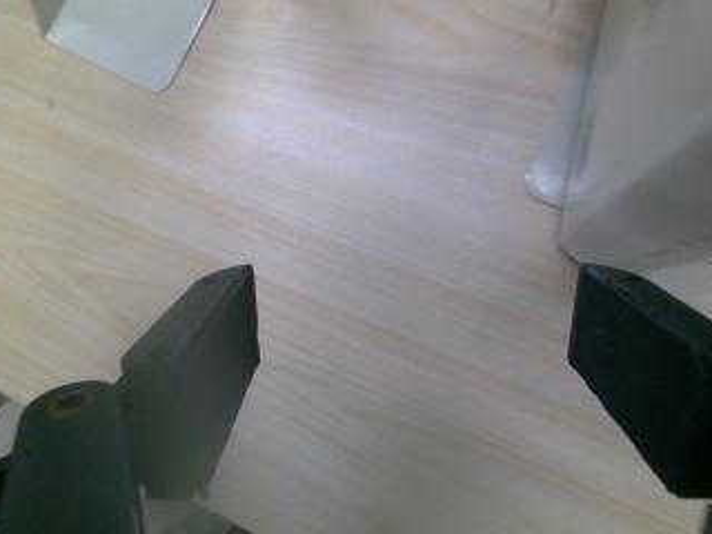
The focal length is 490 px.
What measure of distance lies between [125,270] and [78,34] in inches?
5.28

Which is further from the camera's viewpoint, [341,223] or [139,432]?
[341,223]

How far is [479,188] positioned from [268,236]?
0.327 ft

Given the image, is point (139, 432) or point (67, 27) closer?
point (139, 432)

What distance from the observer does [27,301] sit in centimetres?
26.0

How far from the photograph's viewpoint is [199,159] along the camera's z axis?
24.3cm

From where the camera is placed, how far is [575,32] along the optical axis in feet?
0.676

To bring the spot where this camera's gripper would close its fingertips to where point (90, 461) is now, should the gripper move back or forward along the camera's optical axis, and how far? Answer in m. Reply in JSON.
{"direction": "back", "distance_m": 0.056}

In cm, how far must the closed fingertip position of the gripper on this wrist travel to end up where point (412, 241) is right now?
10.4

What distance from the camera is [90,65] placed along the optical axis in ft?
0.864

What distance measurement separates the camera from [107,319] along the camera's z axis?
24.7 centimetres

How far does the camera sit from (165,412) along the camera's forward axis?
0.223 feet

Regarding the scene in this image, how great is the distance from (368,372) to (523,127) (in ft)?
0.416

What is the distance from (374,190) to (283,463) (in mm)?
131

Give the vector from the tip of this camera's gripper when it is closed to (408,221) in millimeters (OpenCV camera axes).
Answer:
(11, -27, 104)

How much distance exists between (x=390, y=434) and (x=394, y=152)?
0.126m

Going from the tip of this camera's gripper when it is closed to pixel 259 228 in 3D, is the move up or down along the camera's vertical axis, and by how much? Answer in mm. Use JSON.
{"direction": "up", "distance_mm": 25}

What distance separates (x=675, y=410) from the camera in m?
0.070

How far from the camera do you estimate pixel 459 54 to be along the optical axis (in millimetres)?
217

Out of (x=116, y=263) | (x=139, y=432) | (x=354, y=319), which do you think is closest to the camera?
(x=139, y=432)

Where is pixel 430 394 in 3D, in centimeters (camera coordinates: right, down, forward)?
(3.2, 5.5, 20.7)

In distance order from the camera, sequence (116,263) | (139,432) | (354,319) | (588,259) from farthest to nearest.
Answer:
(116,263) > (354,319) > (588,259) > (139,432)

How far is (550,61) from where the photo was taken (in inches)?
8.16

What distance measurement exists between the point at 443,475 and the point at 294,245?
120mm

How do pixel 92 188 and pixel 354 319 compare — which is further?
pixel 92 188

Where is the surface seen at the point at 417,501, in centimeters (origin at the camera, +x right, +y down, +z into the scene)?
(2.6, 10.0, 20.4)

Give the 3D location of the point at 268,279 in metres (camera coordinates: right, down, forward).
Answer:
(-0.041, 0.006, 0.228)
